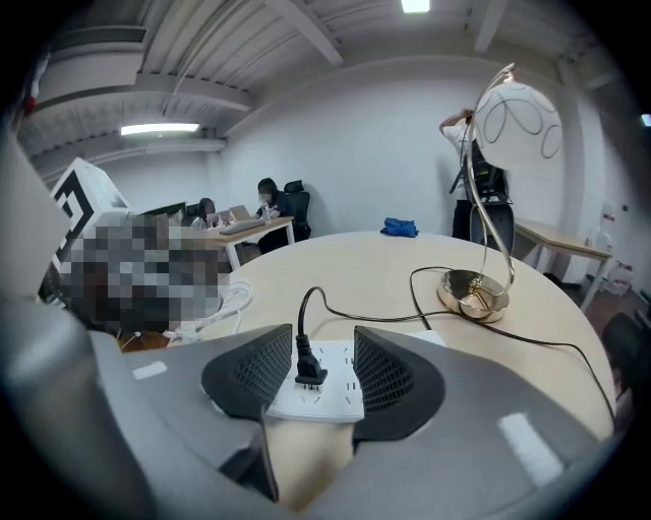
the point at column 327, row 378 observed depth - 12.5 cm
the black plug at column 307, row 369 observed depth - 10.8 cm
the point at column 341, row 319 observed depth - 23.7 cm
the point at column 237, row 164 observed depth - 220.8 cm
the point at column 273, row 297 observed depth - 30.5 cm
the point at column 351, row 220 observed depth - 169.3 cm
